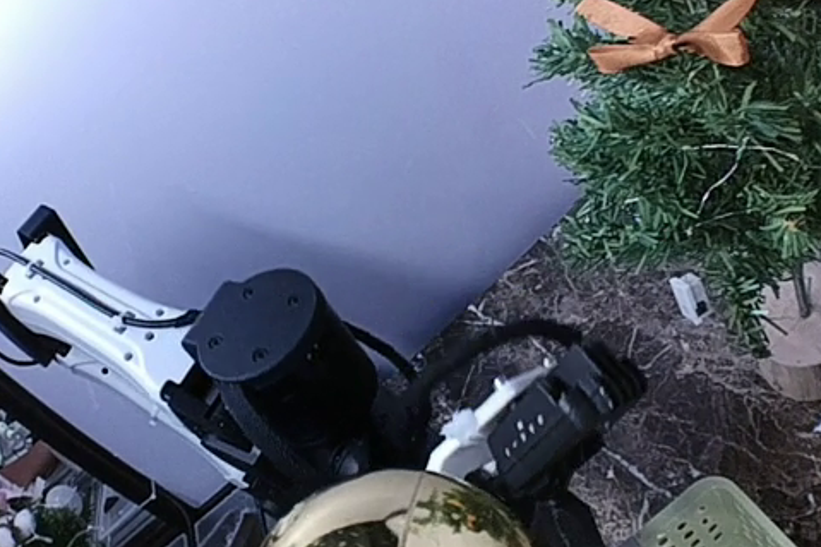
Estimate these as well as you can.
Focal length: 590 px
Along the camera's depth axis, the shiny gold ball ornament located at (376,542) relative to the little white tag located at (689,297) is closer.
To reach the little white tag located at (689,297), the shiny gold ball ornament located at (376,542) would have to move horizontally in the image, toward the right.
